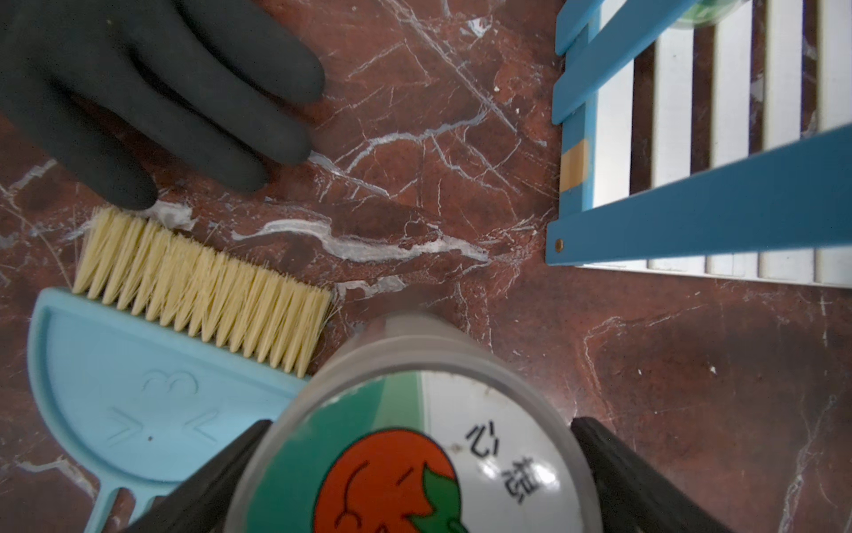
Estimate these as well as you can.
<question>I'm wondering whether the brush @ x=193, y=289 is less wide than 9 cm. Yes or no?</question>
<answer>Yes.</answer>
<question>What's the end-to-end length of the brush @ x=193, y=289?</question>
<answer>Estimated 10.8 cm.</answer>
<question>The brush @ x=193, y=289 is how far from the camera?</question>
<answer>It's 13.3 cm away.</answer>
